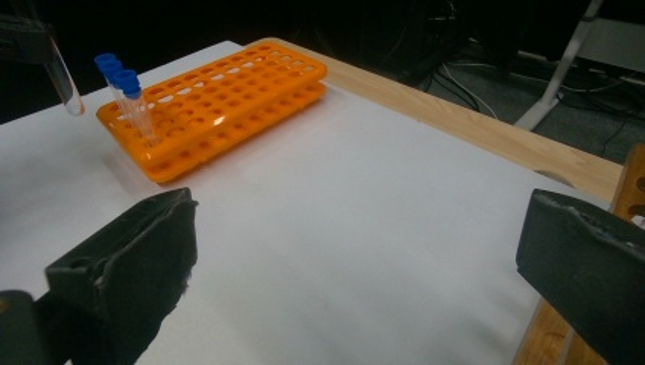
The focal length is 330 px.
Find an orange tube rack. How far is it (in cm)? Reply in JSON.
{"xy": [213, 105], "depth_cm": 35.4}
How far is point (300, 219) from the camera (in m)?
0.299
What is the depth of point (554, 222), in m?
0.074
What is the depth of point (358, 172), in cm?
34.0
